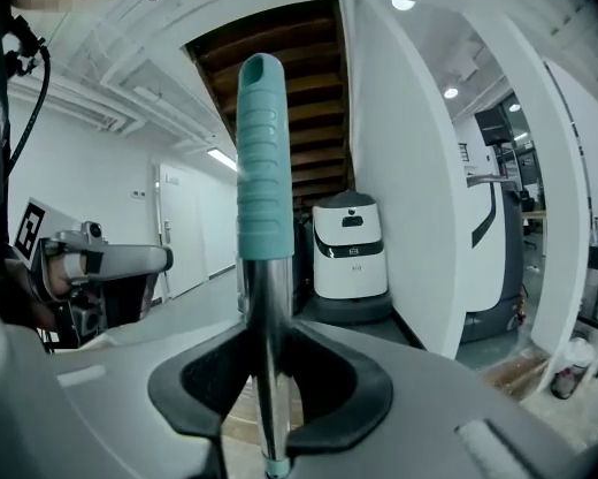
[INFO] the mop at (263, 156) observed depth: 0.2 feet.
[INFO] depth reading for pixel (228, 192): 12.5 feet.
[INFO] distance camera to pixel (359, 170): 6.7 feet.
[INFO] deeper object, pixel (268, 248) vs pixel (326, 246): Pixel (326, 246).
